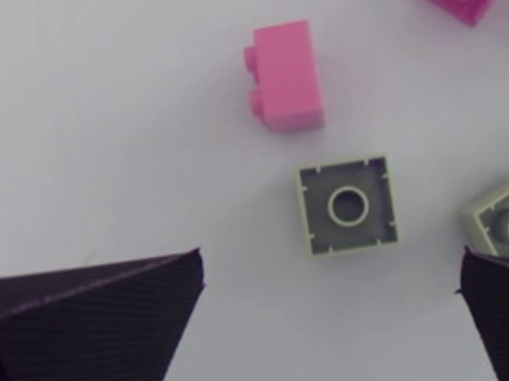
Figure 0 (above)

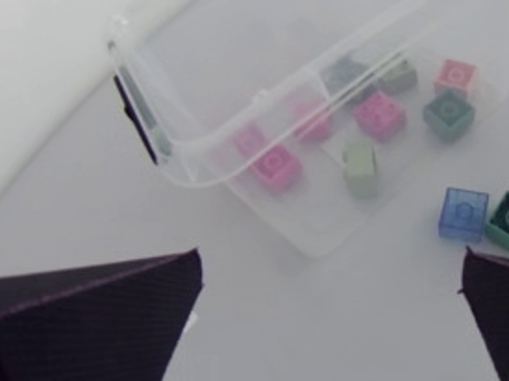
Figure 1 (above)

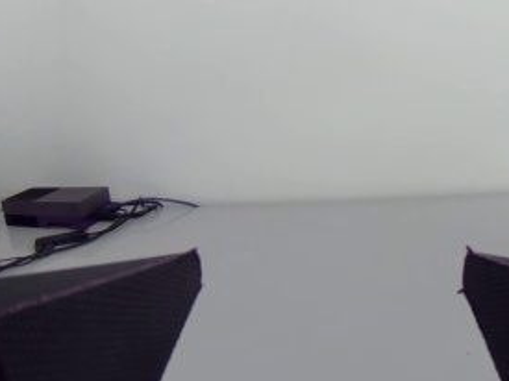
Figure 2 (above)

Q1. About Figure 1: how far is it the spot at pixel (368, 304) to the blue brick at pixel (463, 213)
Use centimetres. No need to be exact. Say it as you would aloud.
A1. Nine centimetres.

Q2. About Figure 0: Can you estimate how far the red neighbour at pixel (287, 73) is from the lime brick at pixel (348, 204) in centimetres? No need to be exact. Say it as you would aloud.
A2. Five centimetres.

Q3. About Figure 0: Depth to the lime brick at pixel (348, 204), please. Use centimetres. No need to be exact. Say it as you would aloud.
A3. Fourteen centimetres.

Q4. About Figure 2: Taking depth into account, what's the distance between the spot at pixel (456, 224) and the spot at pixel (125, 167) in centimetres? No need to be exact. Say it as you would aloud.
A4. Sixty-seven centimetres.

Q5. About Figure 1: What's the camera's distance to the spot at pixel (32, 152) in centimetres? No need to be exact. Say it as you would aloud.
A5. Fifty-six centimetres.

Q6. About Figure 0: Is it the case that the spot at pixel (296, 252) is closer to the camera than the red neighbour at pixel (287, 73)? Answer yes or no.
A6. No.

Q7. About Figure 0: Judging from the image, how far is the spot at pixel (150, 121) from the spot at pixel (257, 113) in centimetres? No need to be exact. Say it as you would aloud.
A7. Six centimetres.

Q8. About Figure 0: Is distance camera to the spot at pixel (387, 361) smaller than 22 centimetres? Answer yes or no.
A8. Yes.

